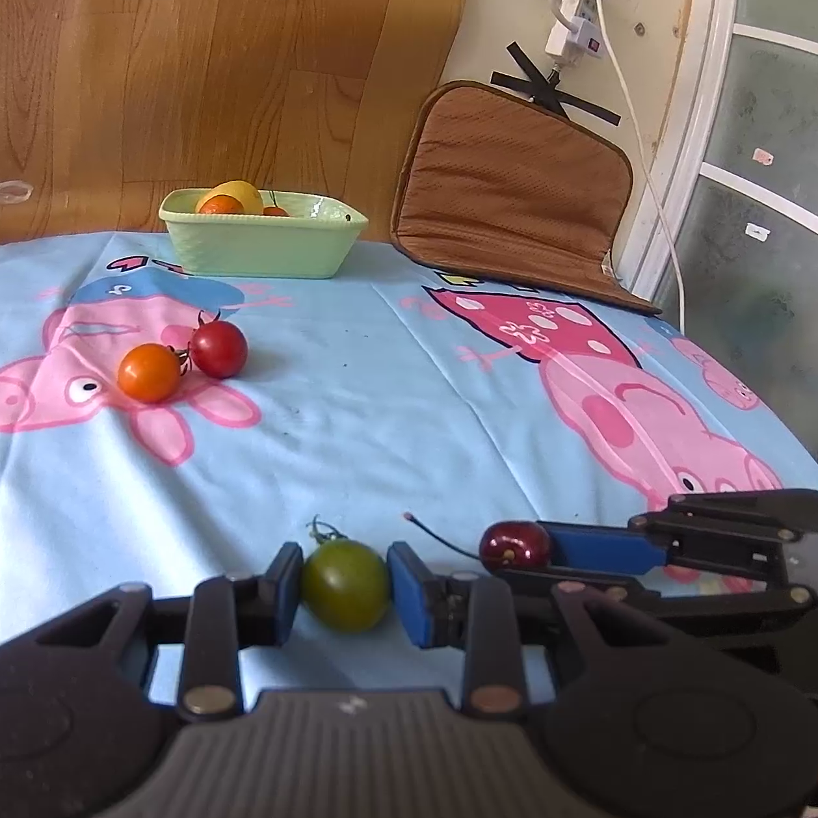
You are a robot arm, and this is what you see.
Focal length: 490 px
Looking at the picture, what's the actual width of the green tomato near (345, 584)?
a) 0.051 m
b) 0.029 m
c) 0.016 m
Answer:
b) 0.029 m
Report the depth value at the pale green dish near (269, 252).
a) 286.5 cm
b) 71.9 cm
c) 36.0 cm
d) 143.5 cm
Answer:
c) 36.0 cm
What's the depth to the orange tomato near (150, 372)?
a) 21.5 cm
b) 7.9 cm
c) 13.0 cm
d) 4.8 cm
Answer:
a) 21.5 cm
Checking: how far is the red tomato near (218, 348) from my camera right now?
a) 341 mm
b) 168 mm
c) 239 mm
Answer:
c) 239 mm
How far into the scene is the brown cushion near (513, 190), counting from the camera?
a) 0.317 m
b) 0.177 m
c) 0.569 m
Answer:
c) 0.569 m
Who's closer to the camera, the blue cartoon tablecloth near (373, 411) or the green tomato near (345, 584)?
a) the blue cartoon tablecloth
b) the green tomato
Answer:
b) the green tomato
